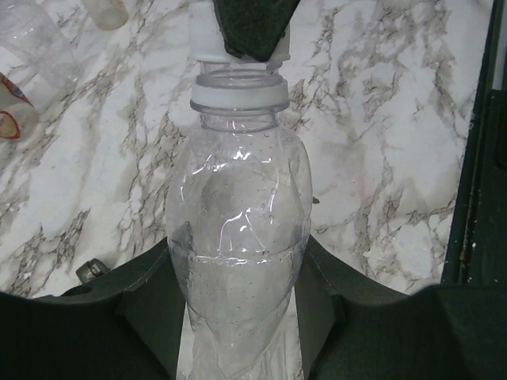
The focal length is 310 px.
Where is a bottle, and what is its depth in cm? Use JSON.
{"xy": [108, 13], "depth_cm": 45.0}
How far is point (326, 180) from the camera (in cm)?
35.0
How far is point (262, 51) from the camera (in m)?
0.078
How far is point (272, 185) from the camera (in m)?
0.097
